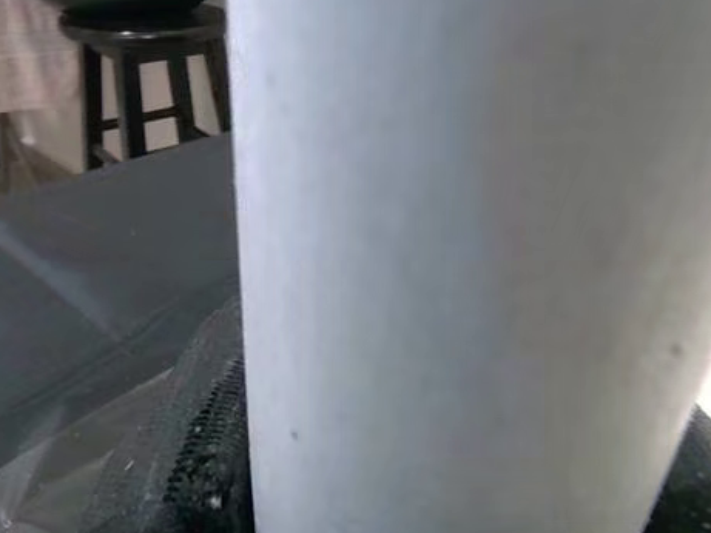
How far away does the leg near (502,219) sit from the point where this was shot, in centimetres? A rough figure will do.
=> Somewhere near 4 centimetres.
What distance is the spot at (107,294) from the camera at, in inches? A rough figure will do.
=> Maybe 10 inches.
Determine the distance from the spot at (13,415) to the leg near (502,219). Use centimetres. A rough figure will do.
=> About 21 centimetres apart.
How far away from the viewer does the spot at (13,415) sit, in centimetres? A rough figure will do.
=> Around 21 centimetres.
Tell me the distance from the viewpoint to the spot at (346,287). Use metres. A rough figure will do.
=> 0.05 metres, roughly.
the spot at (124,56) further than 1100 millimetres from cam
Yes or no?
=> no
